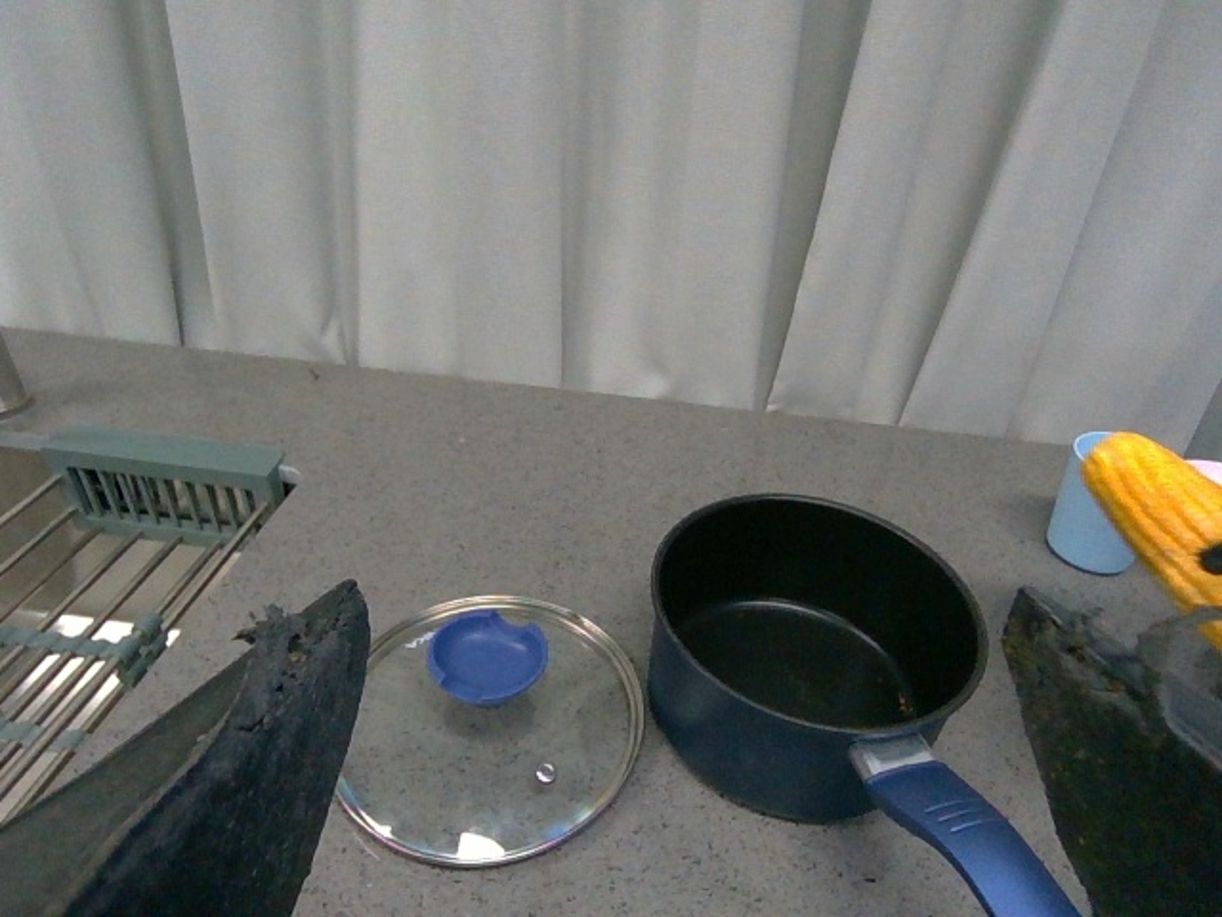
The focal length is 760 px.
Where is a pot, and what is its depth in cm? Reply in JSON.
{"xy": [821, 640], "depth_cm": 46.8}
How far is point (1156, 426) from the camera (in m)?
0.690
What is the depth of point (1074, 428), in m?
0.703
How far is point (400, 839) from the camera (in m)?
0.353
